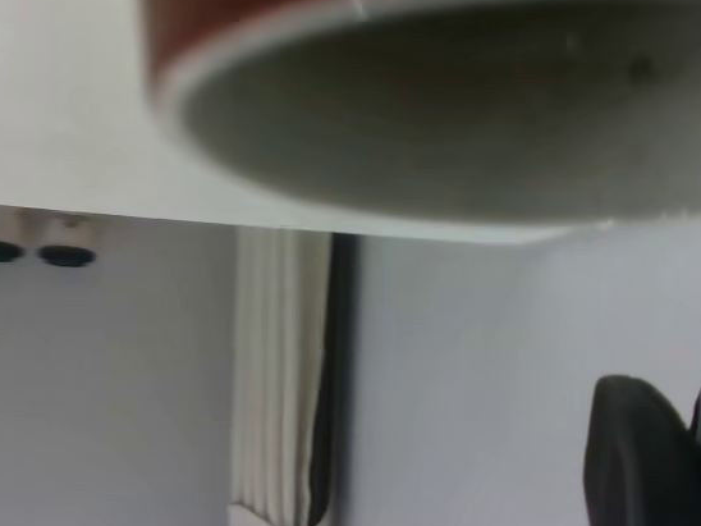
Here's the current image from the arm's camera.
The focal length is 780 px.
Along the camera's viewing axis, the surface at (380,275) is 1.10 m out.
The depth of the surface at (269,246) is 1.32 m.
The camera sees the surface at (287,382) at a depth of 1.23 m.
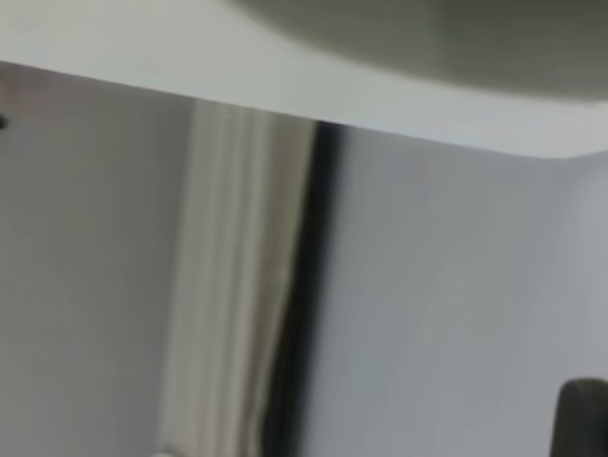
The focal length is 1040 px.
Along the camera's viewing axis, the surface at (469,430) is 0.83 m out.
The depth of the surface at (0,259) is 1.45 m.
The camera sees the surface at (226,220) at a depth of 1.32 m.
